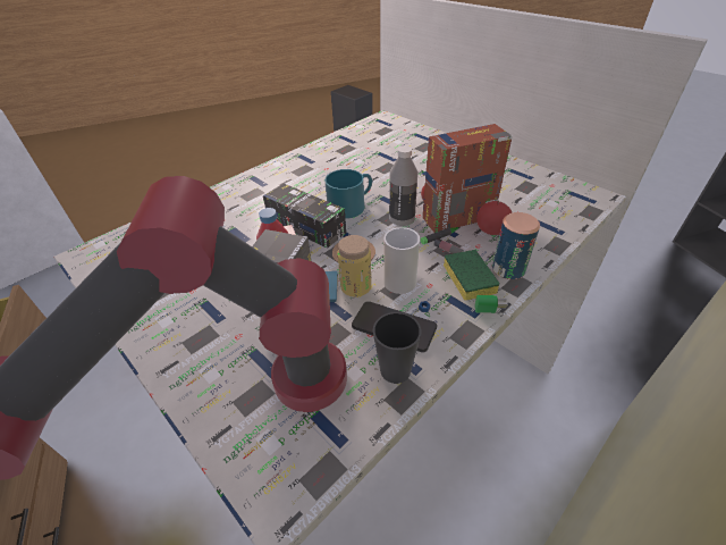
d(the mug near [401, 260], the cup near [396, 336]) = 6.0 inches
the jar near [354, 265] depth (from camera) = 29.7 inches
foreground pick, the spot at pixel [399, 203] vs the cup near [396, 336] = the cup near [396, 336]
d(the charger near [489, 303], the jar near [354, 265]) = 9.9 inches
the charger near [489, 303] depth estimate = 29.7 inches
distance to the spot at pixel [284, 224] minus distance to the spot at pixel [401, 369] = 13.4 inches
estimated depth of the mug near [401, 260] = 30.0 inches
